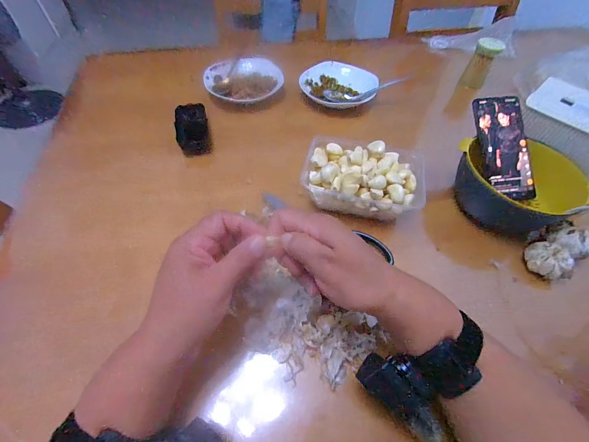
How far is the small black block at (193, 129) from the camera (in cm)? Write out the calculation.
Edges: (193, 103), (193, 156)
True size parallel to the image plane ≈ 9.3 cm
Size in the image = 156 - 103 = 53 px
Focal length ≈ 290 px
Depth = focal length * true size / size in the image = 290 * 9.3 / 53 = 50.9 cm
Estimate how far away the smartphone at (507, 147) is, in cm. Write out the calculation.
Edges: (495, 96), (514, 200)
True size parallel to the image plane ≈ 15.3 cm
Size in the image = sqrt((514 - 495)^2 + (200 - 96)^2) = 106 px
Depth = focal length * true size / size in the image = 290 * 15.3 / 106 = 41.9 cm
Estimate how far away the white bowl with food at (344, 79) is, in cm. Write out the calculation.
Edges: (299, 76), (376, 95)
True size parallel to the image plane ≈ 16.6 cm
Size in the image = sqrt((376 - 299)^2 + (95 - 76)^2) = 79 px
Depth = focal length * true size / size in the image = 290 * 16.6 / 79 = 60.9 cm
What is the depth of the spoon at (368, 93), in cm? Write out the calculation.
Edges: (322, 93), (407, 79)
True size parallel to the image plane ≈ 17.0 cm
Size in the image = sqrt((407 - 322)^2 + (93 - 79)^2) = 86 px
Depth = focal length * true size / size in the image = 290 * 17.0 / 86 = 57.3 cm
